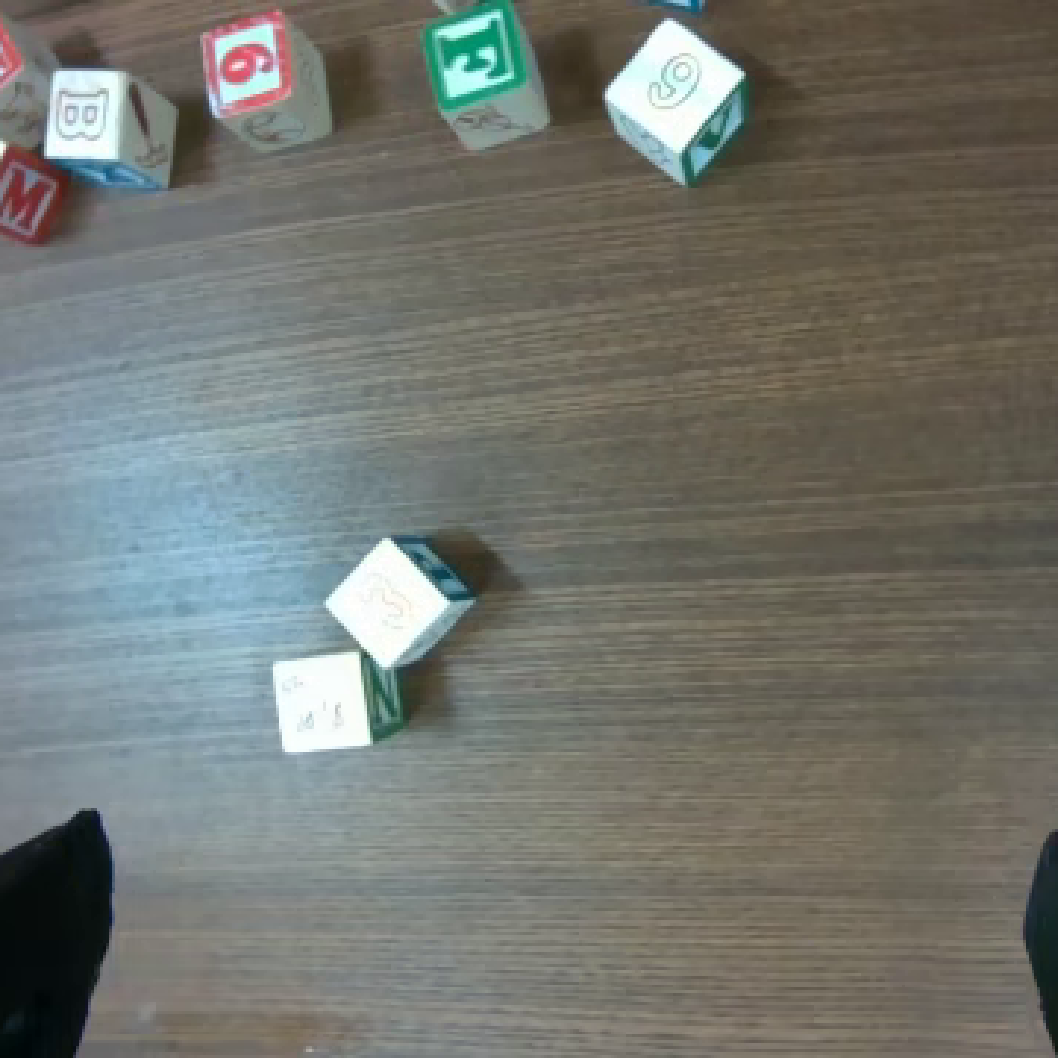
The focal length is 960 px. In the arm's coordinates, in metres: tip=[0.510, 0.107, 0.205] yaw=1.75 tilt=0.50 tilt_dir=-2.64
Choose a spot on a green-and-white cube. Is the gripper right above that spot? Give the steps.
Green-and-white cube: pixel (477, 48)
Where the gripper would land: (689, 665)
Error right in the picture ≈ -0.062 m
Error up in the picture ≈ 0.190 m
Picture right, in the arm's axes = (cos(yaw), sin(yaw)) = (cos(1.75), sin(1.75)) = (-0.178, 0.984)
Picture up, in the arm's axes = (-sin(yaw), cos(yaw)) = (-0.984, -0.178)
Move = error right * picture right + error up * picture up = -0.062 * (-0.178, 0.984) + 0.190 * (-0.984, -0.178) = (-0.176, -0.095) m
Goal = tip + move = (0.510, 0.107) + (-0.176, -0.095) = (0.334, 0.012) m
Length of the move = sqrt((-0.176)^2 + (-0.095)^2) = 0.200 m
Lined up (within 0.02 m)? 0.200 >= 0.02, so no
